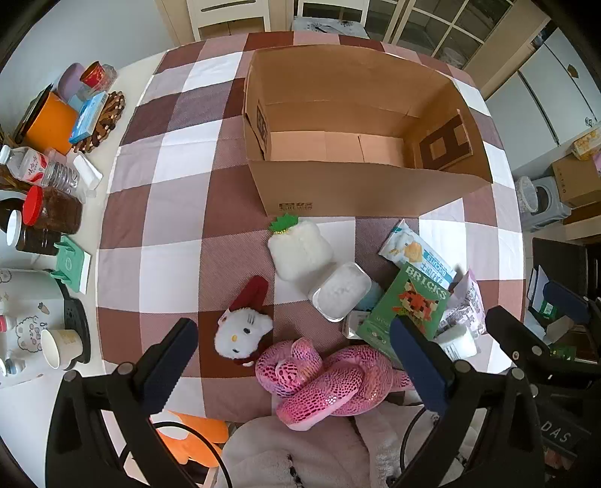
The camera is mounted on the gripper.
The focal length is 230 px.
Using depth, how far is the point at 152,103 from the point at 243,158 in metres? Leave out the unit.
0.267
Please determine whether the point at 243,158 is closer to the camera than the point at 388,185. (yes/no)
No
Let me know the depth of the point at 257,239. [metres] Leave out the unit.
0.310
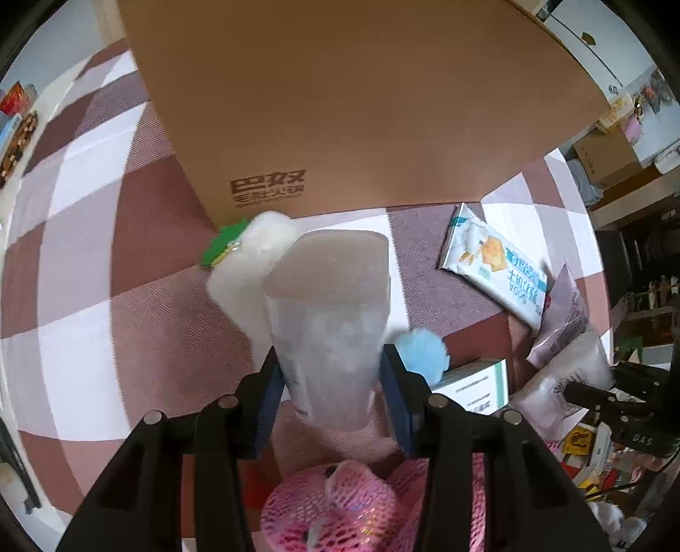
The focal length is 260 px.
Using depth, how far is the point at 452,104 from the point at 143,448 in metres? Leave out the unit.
0.166
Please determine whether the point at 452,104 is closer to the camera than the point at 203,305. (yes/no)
Yes
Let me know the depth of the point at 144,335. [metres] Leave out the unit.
0.140
